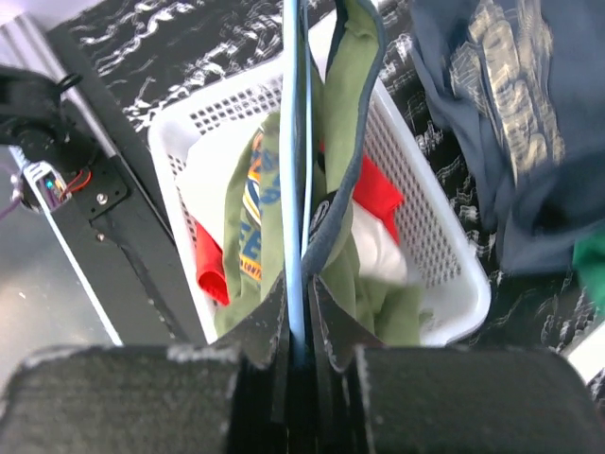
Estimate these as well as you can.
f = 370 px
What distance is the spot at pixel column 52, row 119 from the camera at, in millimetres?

416

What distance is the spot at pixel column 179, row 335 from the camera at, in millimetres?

458

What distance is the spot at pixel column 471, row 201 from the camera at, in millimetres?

471

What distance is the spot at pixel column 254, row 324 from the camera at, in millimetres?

89

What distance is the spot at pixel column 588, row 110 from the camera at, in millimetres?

288

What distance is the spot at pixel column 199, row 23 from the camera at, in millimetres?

584

